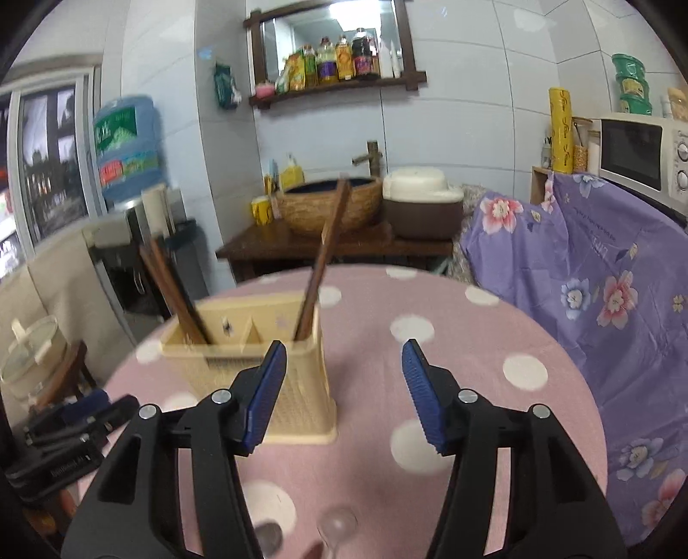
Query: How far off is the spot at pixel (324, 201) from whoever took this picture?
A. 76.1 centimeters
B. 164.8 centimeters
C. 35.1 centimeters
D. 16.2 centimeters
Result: A
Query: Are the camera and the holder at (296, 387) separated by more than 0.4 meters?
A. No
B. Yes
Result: A
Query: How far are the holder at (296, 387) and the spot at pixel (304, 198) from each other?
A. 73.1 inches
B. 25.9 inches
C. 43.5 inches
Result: B
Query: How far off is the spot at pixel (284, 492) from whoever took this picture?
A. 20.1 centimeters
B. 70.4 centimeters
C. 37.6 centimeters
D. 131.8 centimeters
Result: A
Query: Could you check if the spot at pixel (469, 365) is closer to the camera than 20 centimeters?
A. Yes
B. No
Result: B
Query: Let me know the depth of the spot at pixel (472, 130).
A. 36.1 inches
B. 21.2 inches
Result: A
